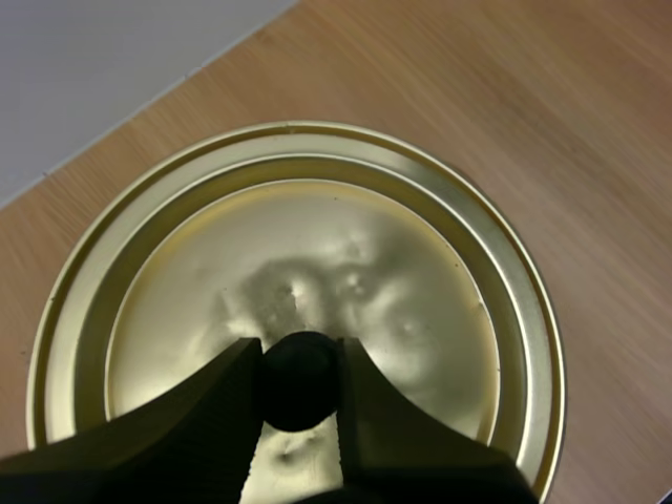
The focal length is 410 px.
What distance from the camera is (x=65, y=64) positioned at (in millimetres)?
291

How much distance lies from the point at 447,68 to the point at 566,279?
0.189 metres

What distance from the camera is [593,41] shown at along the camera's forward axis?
32.9cm

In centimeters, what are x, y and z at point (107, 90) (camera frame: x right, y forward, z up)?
(-17.9, 30.6, 12.1)

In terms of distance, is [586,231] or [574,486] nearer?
[574,486]

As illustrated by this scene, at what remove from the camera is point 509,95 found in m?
0.322

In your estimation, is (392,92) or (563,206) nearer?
(563,206)

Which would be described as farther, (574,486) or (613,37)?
(613,37)

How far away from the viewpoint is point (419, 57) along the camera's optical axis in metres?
0.335

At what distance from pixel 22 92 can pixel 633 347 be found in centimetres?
46.0

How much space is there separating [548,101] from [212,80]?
27.4cm

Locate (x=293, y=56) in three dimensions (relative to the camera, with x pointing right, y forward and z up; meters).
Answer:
(-0.042, 0.343, 0.165)

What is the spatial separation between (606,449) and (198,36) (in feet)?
1.364

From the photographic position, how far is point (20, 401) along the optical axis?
0.945 ft

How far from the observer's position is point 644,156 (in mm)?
304

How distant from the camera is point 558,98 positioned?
319 millimetres

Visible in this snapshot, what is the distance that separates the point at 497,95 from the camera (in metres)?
0.323
